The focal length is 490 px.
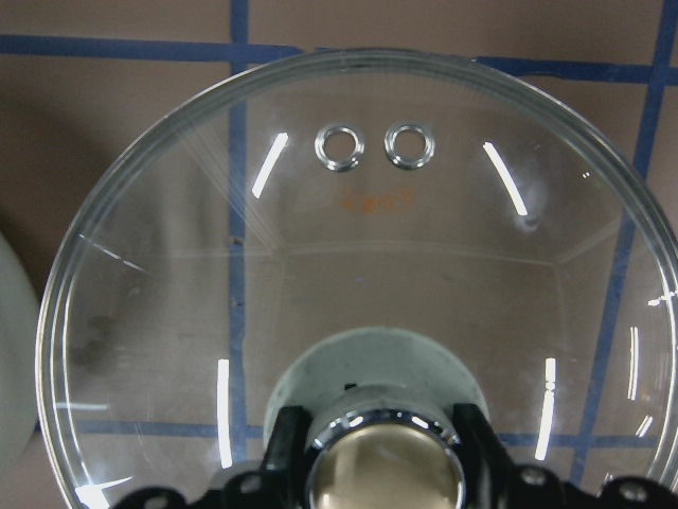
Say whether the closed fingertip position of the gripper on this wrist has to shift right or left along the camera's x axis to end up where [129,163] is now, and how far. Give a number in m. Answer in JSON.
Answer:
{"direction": "left", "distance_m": 0.087}

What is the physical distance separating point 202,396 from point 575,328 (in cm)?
24.9

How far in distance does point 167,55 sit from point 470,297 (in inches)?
8.83

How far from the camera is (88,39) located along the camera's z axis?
26.8cm

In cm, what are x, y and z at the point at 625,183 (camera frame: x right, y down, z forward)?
(10.4, -2.6, 18.1)

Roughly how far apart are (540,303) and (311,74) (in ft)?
0.71

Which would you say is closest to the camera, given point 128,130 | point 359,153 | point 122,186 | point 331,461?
point 331,461

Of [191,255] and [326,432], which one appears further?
[191,255]

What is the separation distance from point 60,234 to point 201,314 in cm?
9.7

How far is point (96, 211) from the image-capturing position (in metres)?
0.18

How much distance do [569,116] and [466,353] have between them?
6.84 inches

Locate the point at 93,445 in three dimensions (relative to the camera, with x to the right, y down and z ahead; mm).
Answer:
(-102, 79, 203)

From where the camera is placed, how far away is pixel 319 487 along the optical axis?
0.424ft

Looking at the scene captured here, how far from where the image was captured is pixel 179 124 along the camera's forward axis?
176 millimetres

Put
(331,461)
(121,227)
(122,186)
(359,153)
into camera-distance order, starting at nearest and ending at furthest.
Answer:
(331,461) < (122,186) < (121,227) < (359,153)

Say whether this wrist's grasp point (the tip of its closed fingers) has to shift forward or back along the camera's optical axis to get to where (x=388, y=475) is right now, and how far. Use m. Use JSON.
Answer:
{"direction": "back", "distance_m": 0.032}

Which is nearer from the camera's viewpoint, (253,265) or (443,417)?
(443,417)

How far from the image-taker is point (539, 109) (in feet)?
0.57

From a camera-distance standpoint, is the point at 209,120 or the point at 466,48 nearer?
the point at 209,120

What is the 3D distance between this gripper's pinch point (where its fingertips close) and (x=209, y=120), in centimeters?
12.4

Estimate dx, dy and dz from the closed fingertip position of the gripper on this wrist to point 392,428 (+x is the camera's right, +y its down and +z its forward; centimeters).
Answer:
(0.2, -1.2, -3.2)

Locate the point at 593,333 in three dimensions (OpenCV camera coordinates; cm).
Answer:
(17.0, 5.3, 33.1)

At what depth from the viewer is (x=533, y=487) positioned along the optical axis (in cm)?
10.7

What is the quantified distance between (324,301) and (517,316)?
0.12 meters

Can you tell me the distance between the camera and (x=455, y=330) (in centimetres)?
30.8

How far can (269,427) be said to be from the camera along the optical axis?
15.7cm

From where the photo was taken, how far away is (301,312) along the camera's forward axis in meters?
0.31
